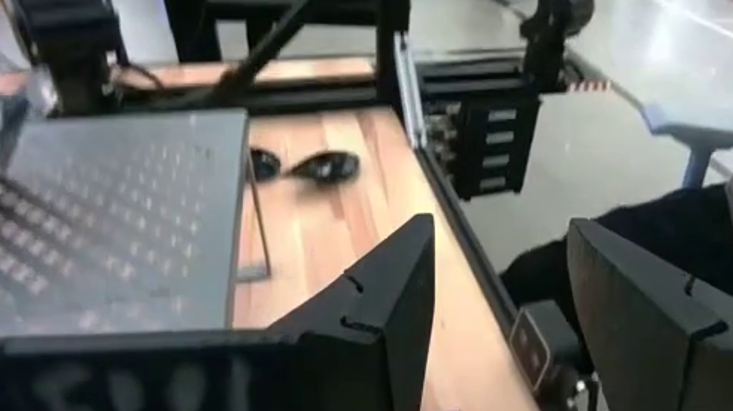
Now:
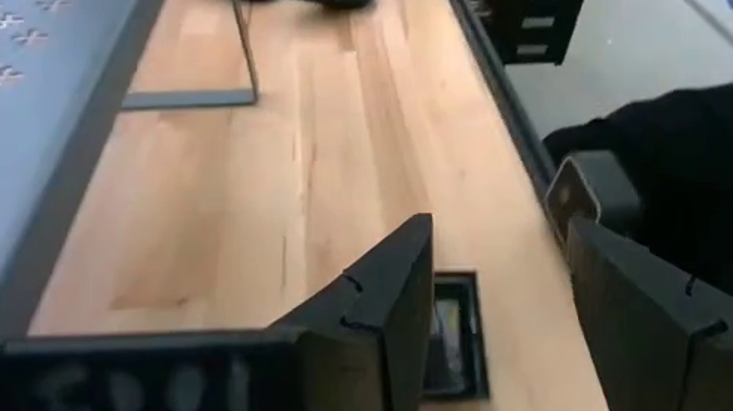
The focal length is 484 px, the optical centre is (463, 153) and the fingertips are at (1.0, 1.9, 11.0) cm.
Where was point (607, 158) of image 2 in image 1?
[550, 307]
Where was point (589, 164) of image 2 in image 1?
[537, 314]
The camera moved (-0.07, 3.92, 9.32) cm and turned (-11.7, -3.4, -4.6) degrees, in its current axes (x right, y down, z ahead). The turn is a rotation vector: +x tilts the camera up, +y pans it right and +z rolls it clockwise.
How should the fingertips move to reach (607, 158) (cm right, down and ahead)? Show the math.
Match in image 1: (550, 307)
Lens distortion: small
Without the rotation = (550, 307) rotated by (11.7, 3.4, 4.6) degrees = (567, 212)
Disparity in y = 212 − 158 = 54 px
Pixels from centre = 212 − 153 = 59 px
Depth = (focal length × move down − pixels from centre × move ahead) / disparity = (484 × 3.92 − 59 × 9.32) / 54 = (1897.28 − 549.88) / 54 = 1347.4 / 54 = 25.0 cm
Right of the camera = (x − centre x) × depth / focal length = (607 − 463) × 25.0 / 484 = 7.4 cm
Down from the camera = (y − centre y) × depth / focal length = (158 − 153) × 25.0 / 484 = 0.3 cm
Offset = (right, down, depth) − fingertips = (7.4, 0.3, 25.0) − (1.0, 1.9, 11.0) = (6.4, -1.6, 14.0) cm
Between the fingers? no
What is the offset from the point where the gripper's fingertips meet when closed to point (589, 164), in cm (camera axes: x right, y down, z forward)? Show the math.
Match in image 1: (537, 314)
Lens distortion: small
Without the rotation = (537, 314) rotated by (11.7, 3.4, 4.6) degrees = (554, 217)
Disparity in y = 217 − 164 = 53 px
Pixels from centre = 217 − 153 = 64 px
Depth = (focal length × move down − pixels from centre × move ahead) / disparity = (484 × 3.92 − 64 × 9.32) / 53 = (1897.28 − 596.48) / 53 = 1300.8 / 53 = 24.5 cm
Right of the camera = (x − centre x) × depth / focal length = (589 − 463) × 24.5 / 484 = 6.4 cm
Down from the camera = (y − centre y) × depth / focal length = (164 − 153) × 24.5 / 484 = 0.6 cm
Offset = (right, down, depth) − fingertips = (6.4, 0.6, 24.5) − (1.0, 1.9, 11.0) = (5.4, -1.3, 13.5) cm
Between the fingers? no
